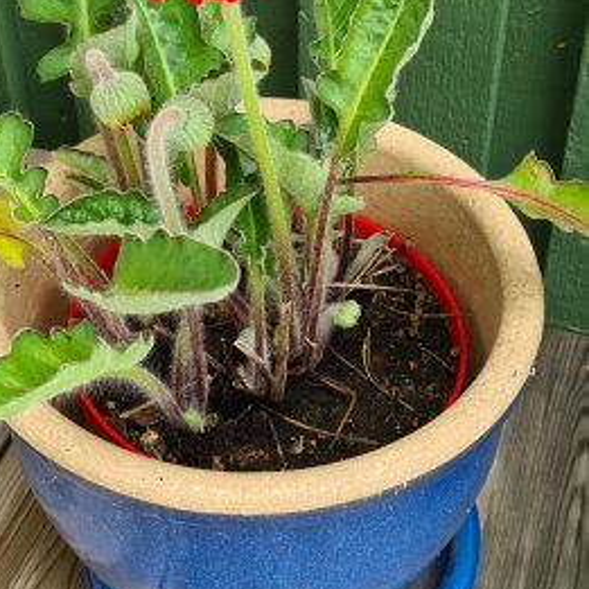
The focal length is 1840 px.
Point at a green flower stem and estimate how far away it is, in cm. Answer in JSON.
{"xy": [262, 154], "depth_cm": 90.4}
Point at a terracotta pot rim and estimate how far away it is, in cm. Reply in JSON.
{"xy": [328, 477], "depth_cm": 89.8}
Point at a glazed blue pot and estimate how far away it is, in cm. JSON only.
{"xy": [308, 529], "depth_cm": 91.3}
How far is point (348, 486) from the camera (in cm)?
89.8
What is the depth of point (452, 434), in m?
0.915
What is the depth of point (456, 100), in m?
1.237
